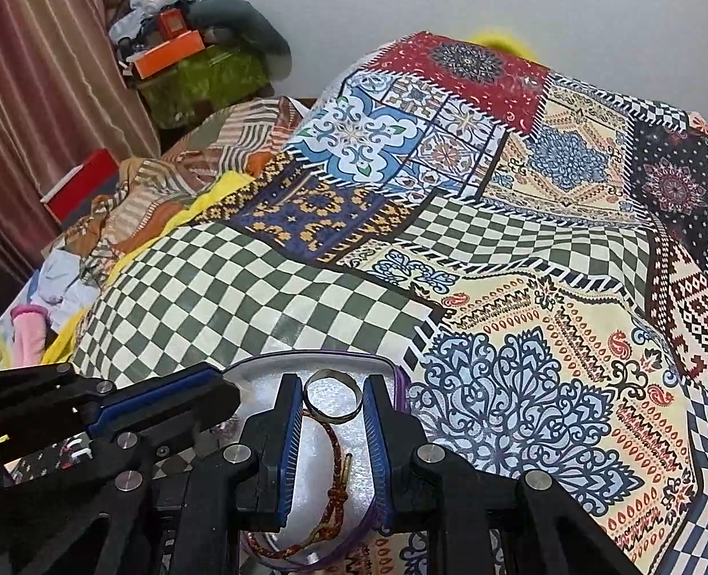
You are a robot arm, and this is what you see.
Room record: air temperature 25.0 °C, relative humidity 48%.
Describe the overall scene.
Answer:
A black gripper holds a small metal ring above a shallow container with a braided cord in it. Behind it is a bed or similar surface draped in a colorful patterned cover, with a curtain and a pile of assorted items at the left.
Find the distance between the green-covered stand at (201, 75) and the camera.
Answer:
44.6 inches
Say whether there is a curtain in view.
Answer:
Yes, a curtain hangs at the left.
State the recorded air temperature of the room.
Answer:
The recorded air temperature is 25.0 °C.
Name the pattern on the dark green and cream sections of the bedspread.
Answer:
Checkerboard
